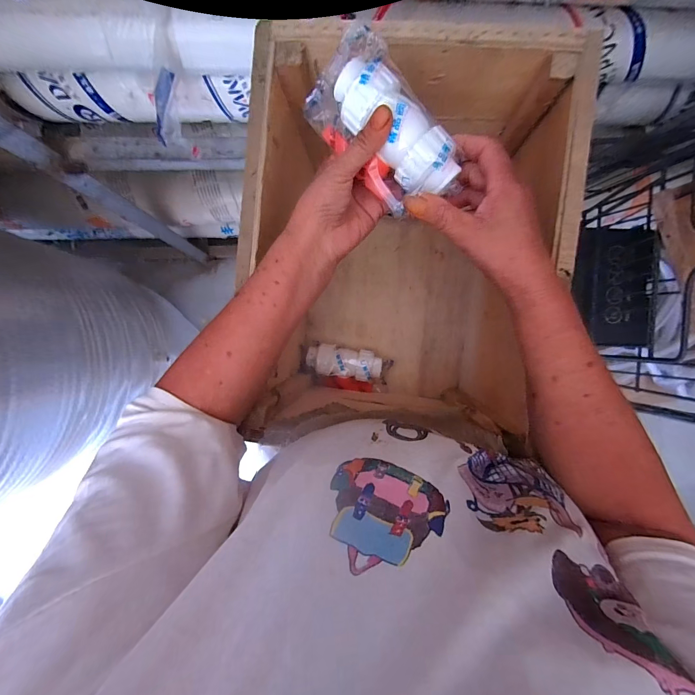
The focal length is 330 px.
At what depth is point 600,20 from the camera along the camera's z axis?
40.2cm

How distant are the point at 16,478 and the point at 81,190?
514 millimetres

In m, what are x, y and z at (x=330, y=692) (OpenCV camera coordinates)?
(-0.006, 0.118, 0.111)

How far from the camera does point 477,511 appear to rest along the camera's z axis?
21.0cm

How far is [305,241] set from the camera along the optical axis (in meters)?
0.278

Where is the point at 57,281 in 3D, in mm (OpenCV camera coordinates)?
(-554, -126, 622)

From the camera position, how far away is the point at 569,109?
288 mm

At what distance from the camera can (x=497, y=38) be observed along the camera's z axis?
0.943 feet

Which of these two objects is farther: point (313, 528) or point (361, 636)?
point (313, 528)

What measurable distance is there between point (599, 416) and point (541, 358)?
5.7cm

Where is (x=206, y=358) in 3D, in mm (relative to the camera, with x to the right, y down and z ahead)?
(-116, 9, 267)

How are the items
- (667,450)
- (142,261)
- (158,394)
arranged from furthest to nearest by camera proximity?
(667,450) > (142,261) > (158,394)

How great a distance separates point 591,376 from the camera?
0.246m

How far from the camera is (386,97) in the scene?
0.826 feet

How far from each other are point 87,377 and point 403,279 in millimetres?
640

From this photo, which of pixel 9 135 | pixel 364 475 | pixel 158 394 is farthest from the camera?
pixel 9 135

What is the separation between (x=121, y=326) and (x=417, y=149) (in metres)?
0.782

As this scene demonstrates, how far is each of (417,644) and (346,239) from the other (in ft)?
0.902

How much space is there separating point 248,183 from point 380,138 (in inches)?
5.33

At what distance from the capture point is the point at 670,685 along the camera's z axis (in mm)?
133

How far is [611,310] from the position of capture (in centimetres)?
63.6

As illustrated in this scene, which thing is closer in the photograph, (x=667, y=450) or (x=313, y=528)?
(x=313, y=528)

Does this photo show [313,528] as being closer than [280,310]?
Yes
